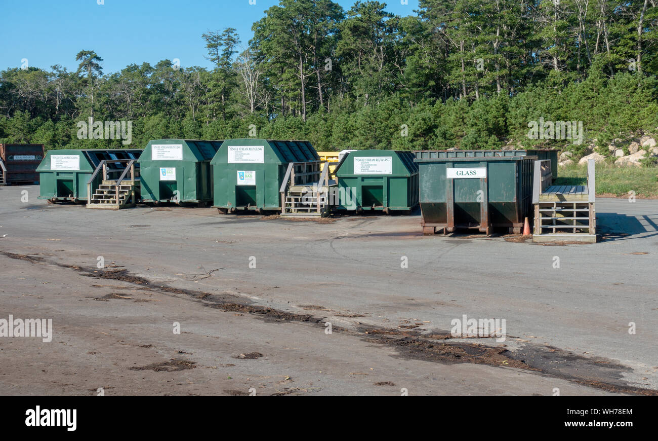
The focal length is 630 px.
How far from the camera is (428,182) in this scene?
17.6m

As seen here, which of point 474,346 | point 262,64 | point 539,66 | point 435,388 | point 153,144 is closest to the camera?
point 435,388

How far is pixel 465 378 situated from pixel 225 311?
436cm

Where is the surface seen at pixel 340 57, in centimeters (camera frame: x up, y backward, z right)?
(1931, -7506, 135)

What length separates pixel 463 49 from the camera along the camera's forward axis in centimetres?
6419

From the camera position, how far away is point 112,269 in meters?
13.2

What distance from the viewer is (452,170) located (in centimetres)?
1731

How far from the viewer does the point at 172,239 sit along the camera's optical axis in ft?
58.9

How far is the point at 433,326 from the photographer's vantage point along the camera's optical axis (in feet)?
28.7

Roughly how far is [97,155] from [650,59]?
4197cm

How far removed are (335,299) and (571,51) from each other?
173ft

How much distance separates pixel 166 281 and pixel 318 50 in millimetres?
64276

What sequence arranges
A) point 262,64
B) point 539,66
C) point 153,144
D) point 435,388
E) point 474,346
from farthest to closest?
point 262,64 → point 539,66 → point 153,144 → point 474,346 → point 435,388

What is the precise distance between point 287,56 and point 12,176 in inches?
1449

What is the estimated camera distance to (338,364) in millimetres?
6898

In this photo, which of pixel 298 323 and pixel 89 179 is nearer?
pixel 298 323

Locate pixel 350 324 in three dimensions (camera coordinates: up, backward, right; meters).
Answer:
(-1.46, -8.90, 0.30)

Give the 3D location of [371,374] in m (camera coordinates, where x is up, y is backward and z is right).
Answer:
(-1.60, -6.56, 0.44)

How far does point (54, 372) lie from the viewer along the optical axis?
6.42 metres

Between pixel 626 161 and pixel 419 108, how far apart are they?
1549cm

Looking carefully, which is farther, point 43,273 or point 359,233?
point 359,233

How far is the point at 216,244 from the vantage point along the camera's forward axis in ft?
56.0

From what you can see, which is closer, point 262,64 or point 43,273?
point 43,273
